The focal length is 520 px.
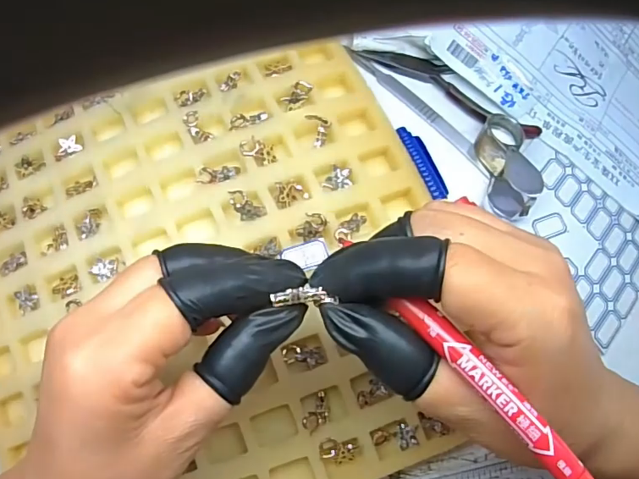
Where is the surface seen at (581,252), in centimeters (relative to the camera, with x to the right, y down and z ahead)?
(15.3, 0.1, 27.7)

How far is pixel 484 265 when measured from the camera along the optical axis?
0.14 m

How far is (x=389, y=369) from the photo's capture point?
0.16 metres

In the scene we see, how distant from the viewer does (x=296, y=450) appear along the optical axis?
22.5 cm

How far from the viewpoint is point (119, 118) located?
0.27 metres

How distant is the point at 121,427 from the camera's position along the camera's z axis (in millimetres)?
136

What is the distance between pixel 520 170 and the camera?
0.853 feet

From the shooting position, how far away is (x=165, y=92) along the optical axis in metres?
0.28

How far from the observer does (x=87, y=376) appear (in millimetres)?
130

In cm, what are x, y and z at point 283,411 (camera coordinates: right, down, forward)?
(-1.6, 8.0, 23.3)

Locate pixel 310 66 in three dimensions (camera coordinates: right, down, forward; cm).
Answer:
(-0.2, -10.2, 29.5)

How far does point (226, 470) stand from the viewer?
0.22 meters
